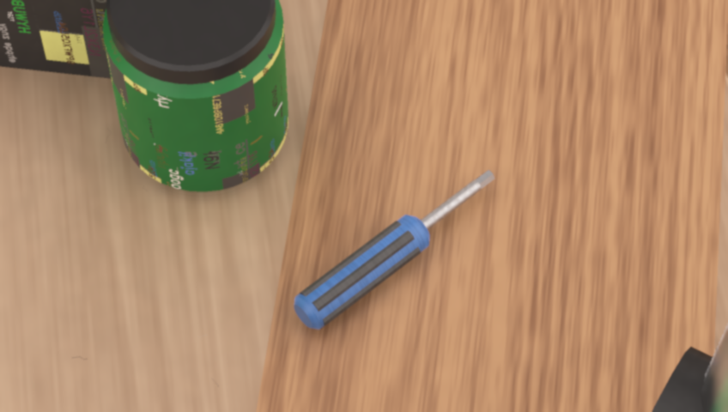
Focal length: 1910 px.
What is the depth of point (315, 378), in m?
0.95
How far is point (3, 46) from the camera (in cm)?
102.9
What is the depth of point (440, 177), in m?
1.01
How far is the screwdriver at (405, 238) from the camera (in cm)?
102.6
